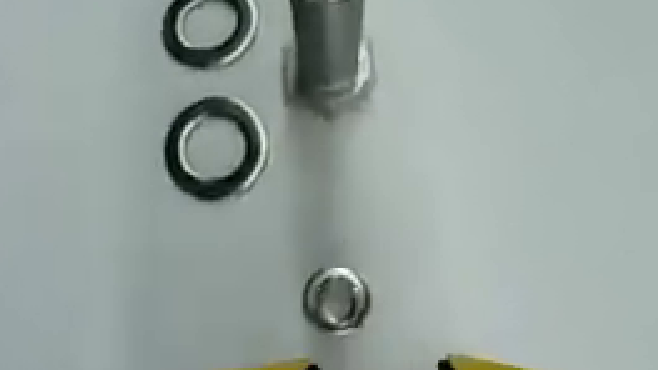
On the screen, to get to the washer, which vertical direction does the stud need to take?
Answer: down
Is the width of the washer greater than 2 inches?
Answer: no
